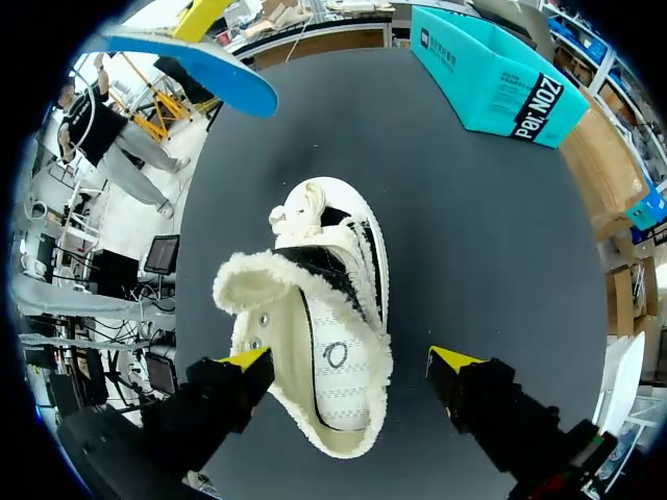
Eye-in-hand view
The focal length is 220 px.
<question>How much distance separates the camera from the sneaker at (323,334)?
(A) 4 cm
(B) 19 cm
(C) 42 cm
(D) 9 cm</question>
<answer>(B)</answer>
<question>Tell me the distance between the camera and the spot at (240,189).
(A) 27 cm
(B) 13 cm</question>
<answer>(A)</answer>
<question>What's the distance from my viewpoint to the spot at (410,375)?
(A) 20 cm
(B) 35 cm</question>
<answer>(A)</answer>
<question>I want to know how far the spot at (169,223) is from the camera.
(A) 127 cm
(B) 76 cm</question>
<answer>(A)</answer>
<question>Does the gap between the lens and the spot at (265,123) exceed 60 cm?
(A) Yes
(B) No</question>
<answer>(B)</answer>
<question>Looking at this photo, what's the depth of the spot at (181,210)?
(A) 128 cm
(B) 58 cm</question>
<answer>(A)</answer>
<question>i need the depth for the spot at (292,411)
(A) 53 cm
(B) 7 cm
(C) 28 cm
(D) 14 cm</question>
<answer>(D)</answer>
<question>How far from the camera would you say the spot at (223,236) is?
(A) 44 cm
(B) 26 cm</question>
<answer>(B)</answer>
